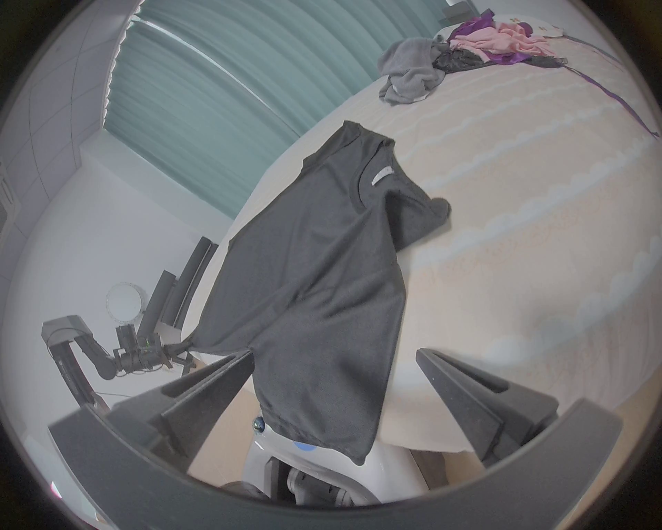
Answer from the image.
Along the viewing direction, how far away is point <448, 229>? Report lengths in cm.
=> 12.1 cm
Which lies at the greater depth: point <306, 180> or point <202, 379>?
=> point <306, 180>
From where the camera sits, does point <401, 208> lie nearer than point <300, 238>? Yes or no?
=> yes
